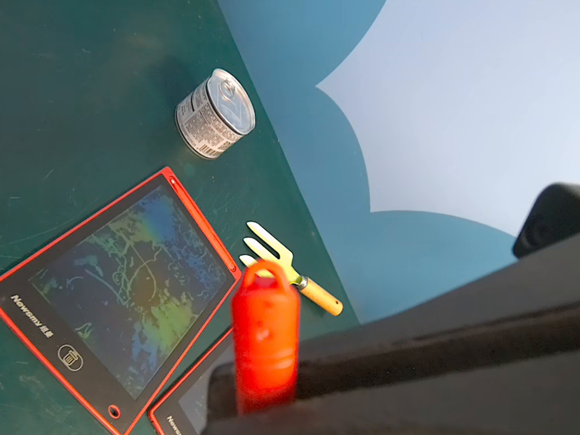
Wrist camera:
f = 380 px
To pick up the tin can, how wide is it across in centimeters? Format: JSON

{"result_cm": 9}

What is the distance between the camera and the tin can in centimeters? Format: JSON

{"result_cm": 42}

